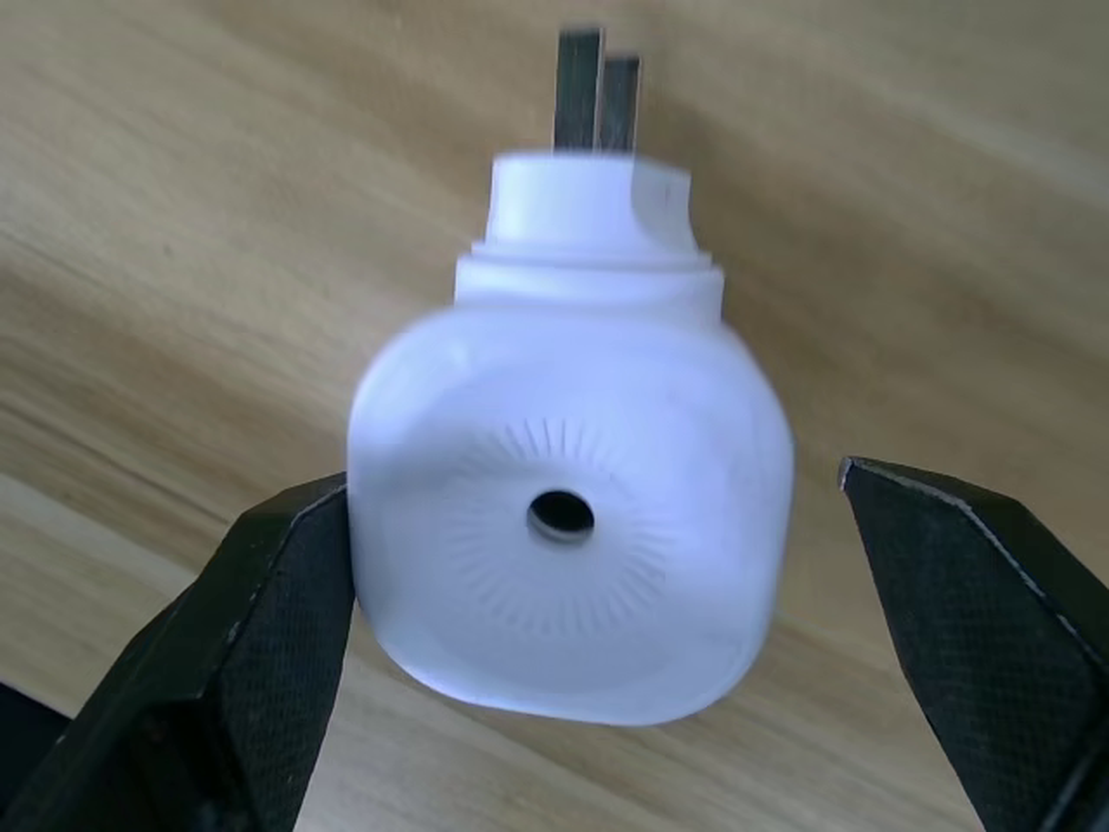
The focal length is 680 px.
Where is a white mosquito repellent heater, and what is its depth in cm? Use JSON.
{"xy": [572, 451], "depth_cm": 7.9}
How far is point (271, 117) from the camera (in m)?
0.116
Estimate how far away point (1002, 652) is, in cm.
6.6
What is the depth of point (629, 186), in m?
0.086
